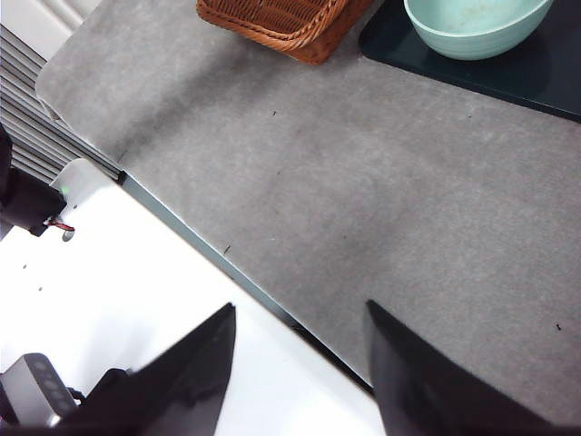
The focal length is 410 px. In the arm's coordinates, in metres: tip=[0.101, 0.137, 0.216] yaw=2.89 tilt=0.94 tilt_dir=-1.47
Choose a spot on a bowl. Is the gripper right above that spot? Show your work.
Bowl: at (470, 38)
Spot straight below the gripper: (421, 385)
Error right in the picture ≈ 0.080 m
Error up in the picture ≈ 0.237 m
Picture right, in the arm's axes = (cos(yaw), sin(yaw)) = (cos(2.89), sin(2.89)) = (-0.969, 0.249)
Picture up, in the arm's axes = (-sin(yaw), cos(yaw)) = (-0.249, -0.969)
Move = error right · picture right + error up · picture up = 0.080 · (-0.969, 0.249) + 0.237 · (-0.249, -0.969) = (-0.137, -0.210) m
Target = tip + move = (0.101, 0.137) + (-0.137, -0.210) = (-0.036, -0.073) m
Length of the move = √((-0.137)² + (-0.210)²) = 0.251 m
Lined up (within 0.02 m)? 0.251 ≥ 0.02, so no
